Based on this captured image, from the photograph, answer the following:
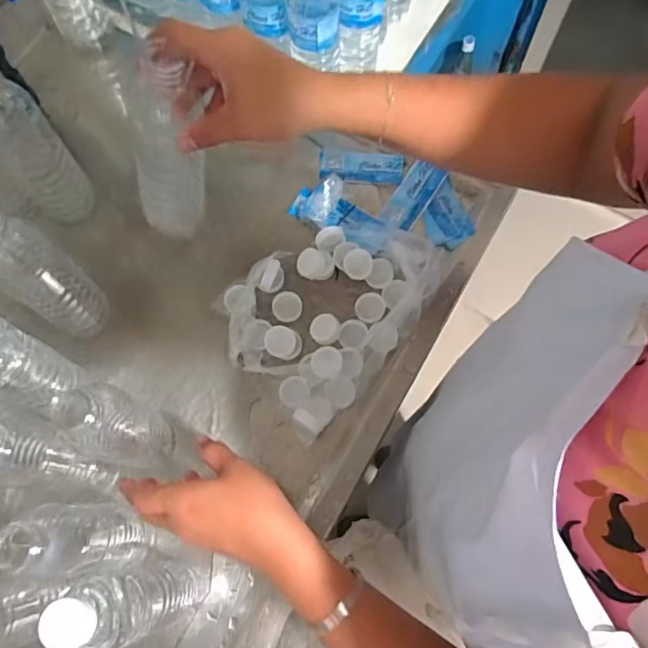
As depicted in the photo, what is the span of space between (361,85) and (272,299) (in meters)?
0.23

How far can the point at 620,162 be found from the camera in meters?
0.36

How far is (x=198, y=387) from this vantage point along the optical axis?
20.56 inches

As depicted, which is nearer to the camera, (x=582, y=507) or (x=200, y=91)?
(x=582, y=507)

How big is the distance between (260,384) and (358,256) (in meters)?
0.17

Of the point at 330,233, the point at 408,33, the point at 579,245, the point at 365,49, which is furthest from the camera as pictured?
the point at 408,33

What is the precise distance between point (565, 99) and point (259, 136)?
8.78 inches

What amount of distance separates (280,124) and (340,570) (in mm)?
330

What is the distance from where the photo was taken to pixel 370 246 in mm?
567

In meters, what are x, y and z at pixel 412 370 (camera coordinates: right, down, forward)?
(0.093, 0.052, 0.527)

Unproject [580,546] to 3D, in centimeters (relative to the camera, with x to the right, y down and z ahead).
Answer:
(11.2, 9.8, 20.7)

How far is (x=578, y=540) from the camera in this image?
0.682ft

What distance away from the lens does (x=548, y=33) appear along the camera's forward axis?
1.44 meters

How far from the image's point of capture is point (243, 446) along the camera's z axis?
1.633ft

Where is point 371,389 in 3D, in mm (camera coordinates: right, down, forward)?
(49, 70, 518)

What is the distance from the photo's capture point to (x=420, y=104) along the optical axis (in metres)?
0.40

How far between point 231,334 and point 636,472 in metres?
0.41

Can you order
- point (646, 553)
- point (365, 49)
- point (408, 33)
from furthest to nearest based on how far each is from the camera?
point (408, 33), point (365, 49), point (646, 553)

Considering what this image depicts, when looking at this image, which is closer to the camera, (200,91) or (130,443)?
(200,91)

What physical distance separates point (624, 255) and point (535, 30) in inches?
55.97

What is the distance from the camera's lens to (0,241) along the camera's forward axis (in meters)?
0.41

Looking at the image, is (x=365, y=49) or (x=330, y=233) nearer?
(x=330, y=233)

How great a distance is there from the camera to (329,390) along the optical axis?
509 millimetres
